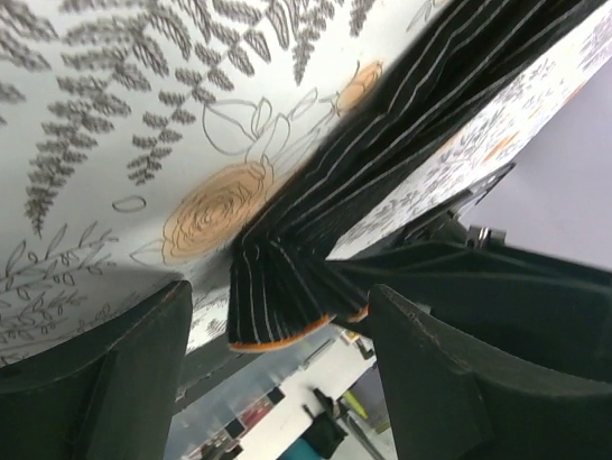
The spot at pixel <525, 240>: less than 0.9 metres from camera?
yes
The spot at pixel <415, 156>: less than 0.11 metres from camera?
no
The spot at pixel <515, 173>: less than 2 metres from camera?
yes
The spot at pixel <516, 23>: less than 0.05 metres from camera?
no
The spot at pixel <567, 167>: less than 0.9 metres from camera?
yes
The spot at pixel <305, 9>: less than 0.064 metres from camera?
no
